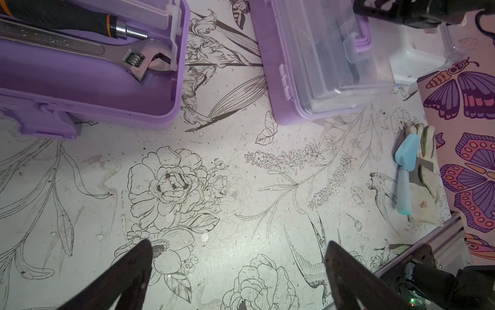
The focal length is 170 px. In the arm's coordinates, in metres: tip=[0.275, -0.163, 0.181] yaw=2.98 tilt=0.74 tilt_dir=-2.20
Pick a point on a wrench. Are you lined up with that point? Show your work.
Wrench: at (129, 56)
Going straight down, the gripper lands at: (195, 210)
Gap right in the picture ≈ -0.099 m
Gap up in the picture ≈ 0.200 m
Picture right, in the arm's axes = (cos(yaw), sin(yaw)) = (cos(2.98), sin(2.98)) = (-0.987, 0.161)
Picture up, in the arm's axes = (-sin(yaw), cos(yaw)) = (-0.161, -0.987)
Move = gap right × picture right + gap up × picture up = -0.099 × (-0.987, 0.161) + 0.200 × (-0.161, -0.987) = (0.066, -0.213) m
Target = tip + move = (0.275, -0.163) + (0.066, -0.213) = (0.341, -0.376) m
Length of the move = √(0.066² + (-0.213)²) = 0.223 m
Lined up (within 0.02 m)? 0.223 ≥ 0.02, so no
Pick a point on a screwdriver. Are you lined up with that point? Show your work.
Screwdriver: at (67, 18)
Going straight down, the gripper lands at: (195, 210)
Gap right in the picture ≈ -0.158 m
Gap up in the picture ≈ 0.212 m
Picture right, in the arm's axes = (cos(yaw), sin(yaw)) = (cos(2.98), sin(2.98)) = (-0.987, 0.161)
Picture up, in the arm's axes = (-sin(yaw), cos(yaw)) = (-0.161, -0.987)
Move = gap right × picture right + gap up × picture up = -0.158 × (-0.987, 0.161) + 0.212 × (-0.161, -0.987) = (0.122, -0.235) m
Target = tip + move = (0.275, -0.163) + (0.122, -0.235) = (0.397, -0.398) m
Length of the move = √(0.122² + (-0.235)²) = 0.265 m
Lined up (within 0.02 m)? 0.265 ≥ 0.02, so no
